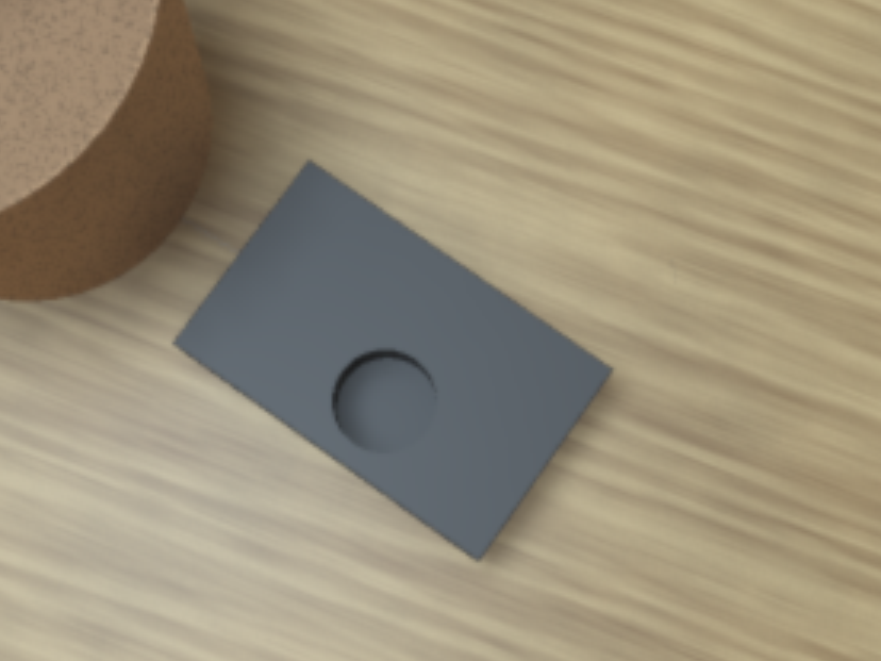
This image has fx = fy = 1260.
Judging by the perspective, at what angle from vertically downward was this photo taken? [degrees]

11

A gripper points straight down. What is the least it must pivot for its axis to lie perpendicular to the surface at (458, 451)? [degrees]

0

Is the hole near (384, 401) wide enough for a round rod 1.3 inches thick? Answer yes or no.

No

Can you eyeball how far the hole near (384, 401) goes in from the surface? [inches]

0.5

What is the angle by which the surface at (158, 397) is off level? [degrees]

0

